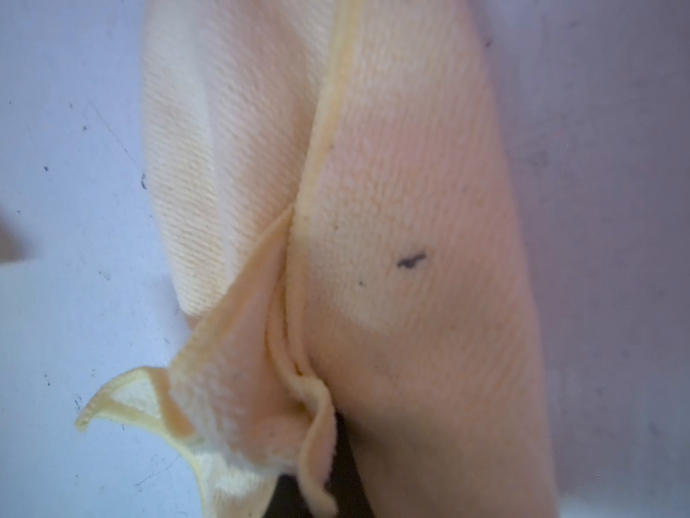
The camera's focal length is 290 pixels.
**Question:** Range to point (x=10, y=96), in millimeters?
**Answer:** Maybe 123 mm.

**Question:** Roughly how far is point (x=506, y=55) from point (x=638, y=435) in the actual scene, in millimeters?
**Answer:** 93 mm or so.

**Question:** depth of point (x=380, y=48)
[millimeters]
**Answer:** Somewhere near 62 mm.

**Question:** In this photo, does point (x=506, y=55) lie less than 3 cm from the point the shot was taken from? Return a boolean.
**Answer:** false

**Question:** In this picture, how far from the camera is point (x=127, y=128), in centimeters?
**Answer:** Estimated at 10.5 cm.

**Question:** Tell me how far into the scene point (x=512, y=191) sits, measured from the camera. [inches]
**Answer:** 2.9 in.

